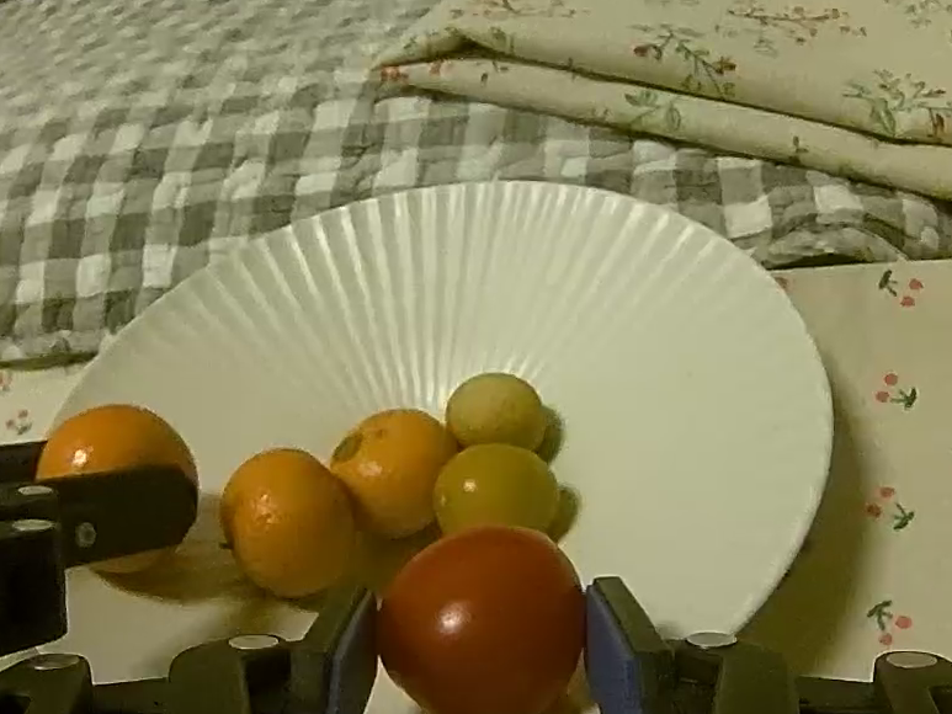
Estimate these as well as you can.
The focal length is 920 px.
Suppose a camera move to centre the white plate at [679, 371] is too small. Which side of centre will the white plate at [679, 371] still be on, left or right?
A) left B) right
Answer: B
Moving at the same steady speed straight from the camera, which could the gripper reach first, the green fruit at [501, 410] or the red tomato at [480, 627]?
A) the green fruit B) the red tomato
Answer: B
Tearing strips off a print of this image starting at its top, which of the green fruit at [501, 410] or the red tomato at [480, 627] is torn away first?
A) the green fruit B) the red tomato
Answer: A
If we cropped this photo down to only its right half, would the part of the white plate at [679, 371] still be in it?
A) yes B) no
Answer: A
